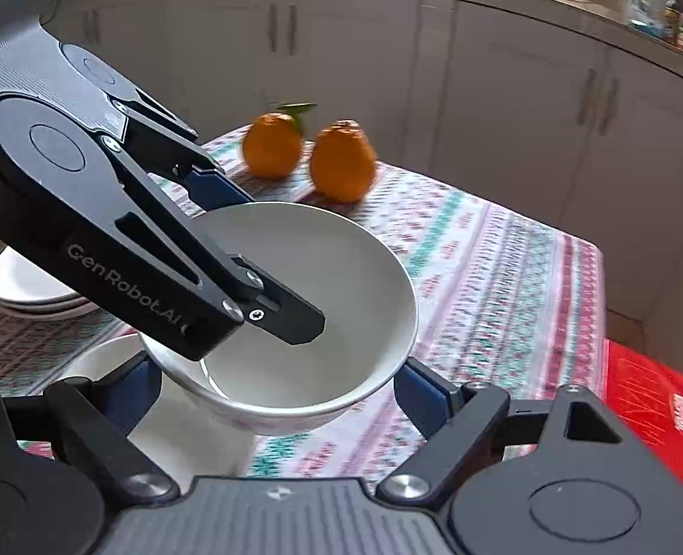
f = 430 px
> What's the distance from my viewpoint to the point at (x=90, y=296)?
9cm
> What's the depth of the point at (x=480, y=181) in this frame?
110cm
> What is the depth value of the point at (x=343, y=273)?
19cm
